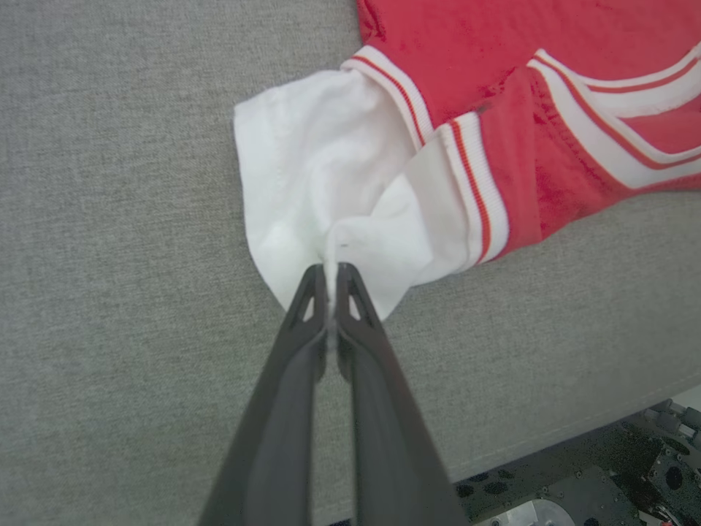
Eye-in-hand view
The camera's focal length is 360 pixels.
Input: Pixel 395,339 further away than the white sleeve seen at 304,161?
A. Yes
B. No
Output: A.
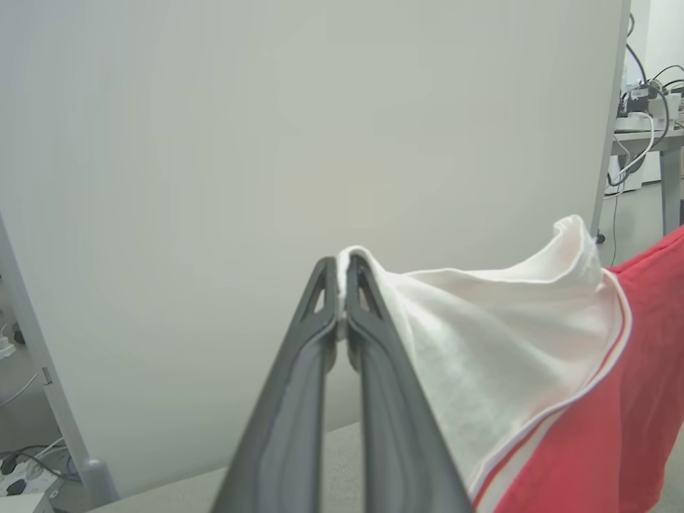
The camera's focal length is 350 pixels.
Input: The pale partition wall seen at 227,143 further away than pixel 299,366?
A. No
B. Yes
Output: B.
